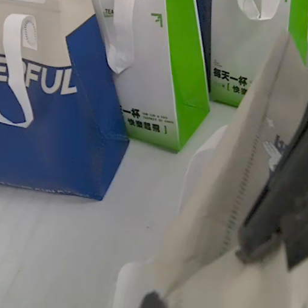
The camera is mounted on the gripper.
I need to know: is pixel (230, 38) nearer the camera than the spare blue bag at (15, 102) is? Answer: no
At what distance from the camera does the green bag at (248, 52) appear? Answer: approximately 56.7 cm
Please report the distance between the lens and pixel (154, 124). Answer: approximately 55.9 cm
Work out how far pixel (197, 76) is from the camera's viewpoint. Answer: approximately 55.2 cm
